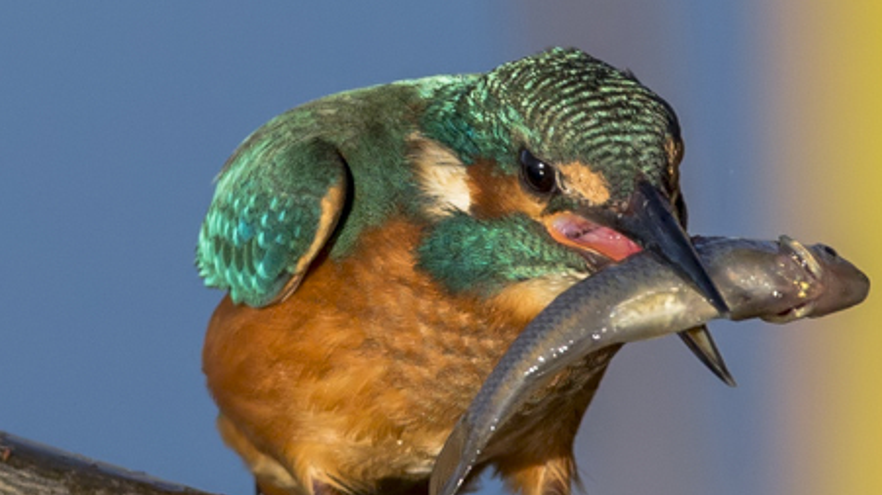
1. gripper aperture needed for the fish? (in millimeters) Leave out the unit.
11
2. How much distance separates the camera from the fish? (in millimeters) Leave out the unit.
366
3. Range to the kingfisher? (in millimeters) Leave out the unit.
434
